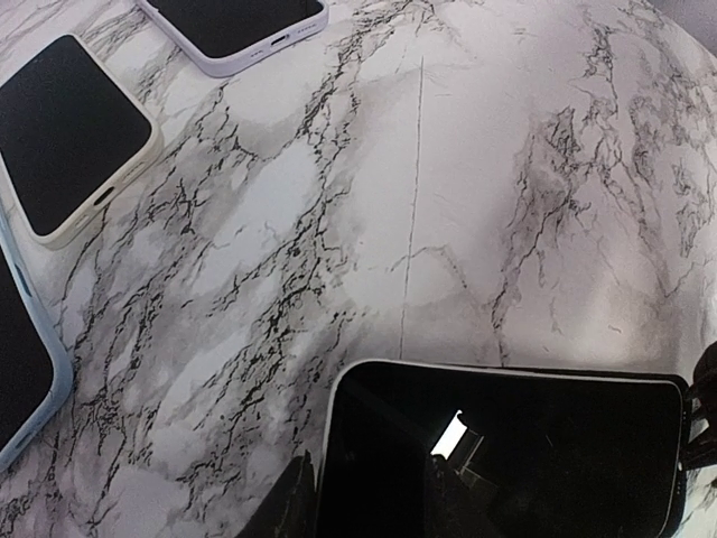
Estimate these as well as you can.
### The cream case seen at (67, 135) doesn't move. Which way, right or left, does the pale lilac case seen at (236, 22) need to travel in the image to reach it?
left

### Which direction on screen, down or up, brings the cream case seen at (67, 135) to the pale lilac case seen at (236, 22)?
up

